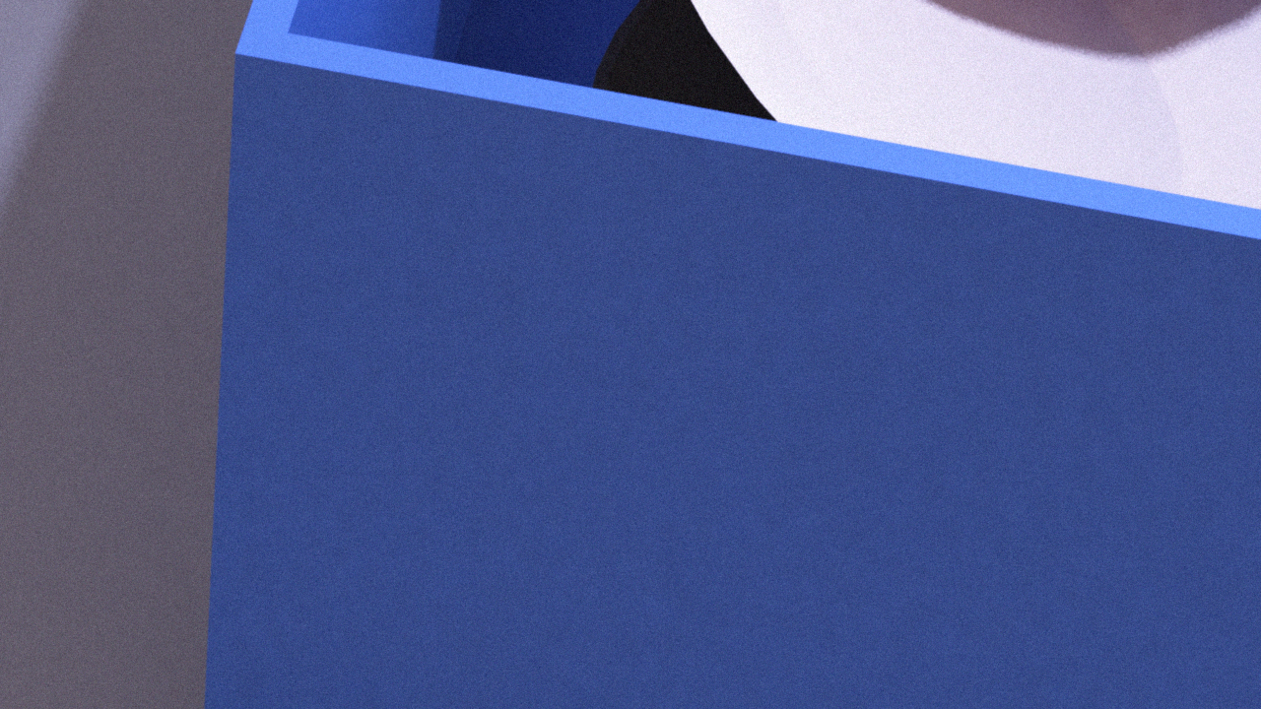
Q1. Depth ordering question: point column 3, row 63 in front of point column 216, row 630 relative to the camera? Reply YES or NO.
A1. NO

Q2. What's the depth to point column 496, row 163 (centimeters)?
A2. 64.0cm

Q3. Between point column 216, row 630 and point column 1105, row 684, how far is it (centimeters)?
A3. 16.9cm

Q4. How far away from the viewer does point column 1167, row 434 sit (centimeters)?
A4. 66.1cm

Q5. Does point column 683, row 358 fall at a range of less than 30cm from the camera? Reply YES or NO.
A5. NO

Q6. Quick check: how far is point column 683, row 358 from point column 1167, row 434 (centimeters)?
A6. 8.4cm

